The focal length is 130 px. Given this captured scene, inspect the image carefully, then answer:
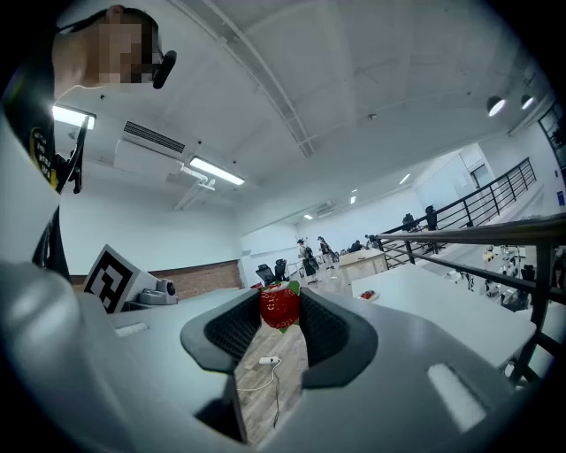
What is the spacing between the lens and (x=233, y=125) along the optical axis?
1.974 meters

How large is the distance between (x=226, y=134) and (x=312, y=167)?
2.144 meters

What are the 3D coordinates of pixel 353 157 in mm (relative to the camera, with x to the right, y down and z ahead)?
(1735, -1586, 2779)

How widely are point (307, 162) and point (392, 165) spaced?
2.101 meters

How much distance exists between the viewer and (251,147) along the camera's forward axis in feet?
8.449

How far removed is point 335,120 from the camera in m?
2.403

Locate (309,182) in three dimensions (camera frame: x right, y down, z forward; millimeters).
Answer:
(709, -1048, 3268)

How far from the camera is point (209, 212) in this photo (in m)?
3.486

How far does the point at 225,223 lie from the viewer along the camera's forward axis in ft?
12.728

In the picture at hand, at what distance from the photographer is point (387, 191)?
194.48 inches

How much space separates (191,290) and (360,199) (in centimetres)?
678.3

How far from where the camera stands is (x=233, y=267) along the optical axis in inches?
148.36

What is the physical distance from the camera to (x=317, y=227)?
616.4 cm

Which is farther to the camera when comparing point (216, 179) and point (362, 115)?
point (216, 179)

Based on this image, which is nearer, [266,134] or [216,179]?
[266,134]

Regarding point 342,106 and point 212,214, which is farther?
point 212,214

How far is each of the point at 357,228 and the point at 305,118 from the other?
5.043m
